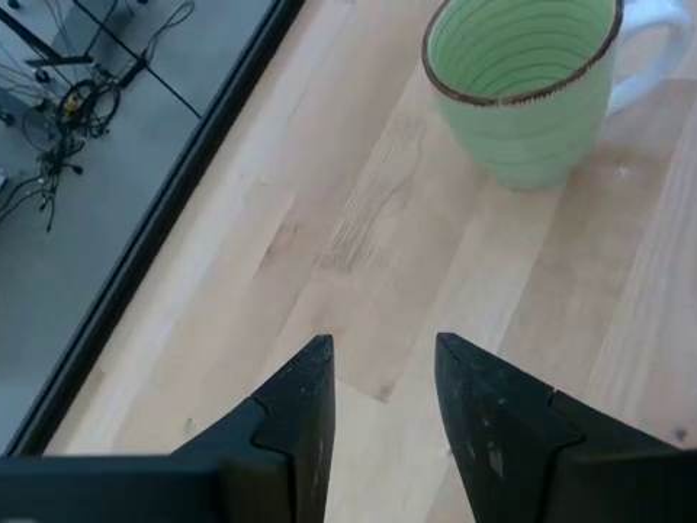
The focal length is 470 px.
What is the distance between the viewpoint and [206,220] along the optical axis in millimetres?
410

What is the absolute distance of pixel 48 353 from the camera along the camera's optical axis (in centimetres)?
182.5

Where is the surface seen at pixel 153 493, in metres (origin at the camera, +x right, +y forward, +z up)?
(-0.015, 0.035, -0.018)

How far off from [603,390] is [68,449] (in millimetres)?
386

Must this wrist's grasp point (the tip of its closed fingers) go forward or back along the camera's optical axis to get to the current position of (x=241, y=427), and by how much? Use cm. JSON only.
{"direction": "back", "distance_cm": 4.6}

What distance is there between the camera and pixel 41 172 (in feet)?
7.937

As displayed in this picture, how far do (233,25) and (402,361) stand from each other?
2330 mm

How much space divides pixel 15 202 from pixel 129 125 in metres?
0.800

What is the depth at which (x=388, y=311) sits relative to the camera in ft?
1.001

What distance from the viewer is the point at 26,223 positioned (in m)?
2.282

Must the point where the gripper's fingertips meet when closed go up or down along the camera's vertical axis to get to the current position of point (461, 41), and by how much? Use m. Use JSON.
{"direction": "up", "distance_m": 0.134}

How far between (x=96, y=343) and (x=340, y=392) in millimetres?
234

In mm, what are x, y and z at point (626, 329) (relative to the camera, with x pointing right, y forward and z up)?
(144, 245, -35)

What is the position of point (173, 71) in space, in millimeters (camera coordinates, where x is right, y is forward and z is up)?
(-853, 2268, 921)

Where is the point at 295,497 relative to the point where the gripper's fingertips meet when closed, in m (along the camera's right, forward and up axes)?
(-0.014, -0.049, -0.010)

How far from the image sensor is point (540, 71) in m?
0.261

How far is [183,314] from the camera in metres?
0.376

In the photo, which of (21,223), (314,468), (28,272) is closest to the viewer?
(314,468)

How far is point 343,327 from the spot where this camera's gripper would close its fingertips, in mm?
206

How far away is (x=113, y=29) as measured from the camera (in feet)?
8.732

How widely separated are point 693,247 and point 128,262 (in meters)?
0.407

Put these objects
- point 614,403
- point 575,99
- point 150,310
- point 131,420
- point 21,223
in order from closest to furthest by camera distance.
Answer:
point 575,99 < point 614,403 < point 131,420 < point 150,310 < point 21,223

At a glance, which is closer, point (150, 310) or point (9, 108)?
point (150, 310)

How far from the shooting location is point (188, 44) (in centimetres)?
231.4

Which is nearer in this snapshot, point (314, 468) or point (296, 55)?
point (314, 468)

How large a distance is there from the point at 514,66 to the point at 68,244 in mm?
2247
